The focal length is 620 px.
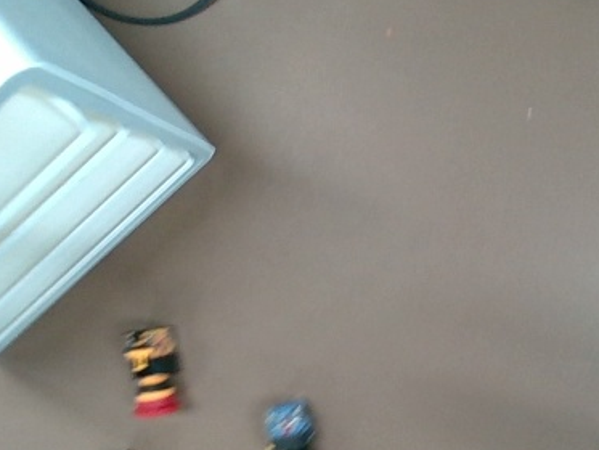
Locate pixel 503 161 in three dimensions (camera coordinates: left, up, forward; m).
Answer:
(-0.178, 0.055, 0.533)

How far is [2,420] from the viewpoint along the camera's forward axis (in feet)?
1.938

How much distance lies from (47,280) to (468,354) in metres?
0.366

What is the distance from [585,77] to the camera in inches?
20.67

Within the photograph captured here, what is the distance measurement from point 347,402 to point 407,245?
150 mm

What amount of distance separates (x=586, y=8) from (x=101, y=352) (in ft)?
1.727

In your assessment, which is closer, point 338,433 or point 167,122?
point 167,122

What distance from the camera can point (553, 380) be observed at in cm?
52.2

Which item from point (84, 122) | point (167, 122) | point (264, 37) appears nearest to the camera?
point (84, 122)

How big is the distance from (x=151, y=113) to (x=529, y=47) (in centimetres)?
32.6

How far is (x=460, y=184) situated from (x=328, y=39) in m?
0.172

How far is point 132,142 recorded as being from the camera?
0.441 meters

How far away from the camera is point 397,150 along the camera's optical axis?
54.7cm

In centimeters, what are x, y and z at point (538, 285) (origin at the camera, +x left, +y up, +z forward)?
(-21.0, -5.3, 52.6)

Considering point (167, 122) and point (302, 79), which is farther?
point (302, 79)

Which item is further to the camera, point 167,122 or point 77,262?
point 77,262

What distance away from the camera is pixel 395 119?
548 millimetres

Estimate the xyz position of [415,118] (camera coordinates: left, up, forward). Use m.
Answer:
(-0.102, 0.093, 0.546)

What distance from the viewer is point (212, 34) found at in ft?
1.881

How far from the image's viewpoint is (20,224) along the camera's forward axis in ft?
1.330

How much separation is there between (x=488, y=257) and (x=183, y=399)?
0.991 feet

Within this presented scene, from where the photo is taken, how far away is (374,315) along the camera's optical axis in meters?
0.545

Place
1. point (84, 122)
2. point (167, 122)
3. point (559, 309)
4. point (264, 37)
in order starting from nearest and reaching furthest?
point (84, 122)
point (167, 122)
point (559, 309)
point (264, 37)
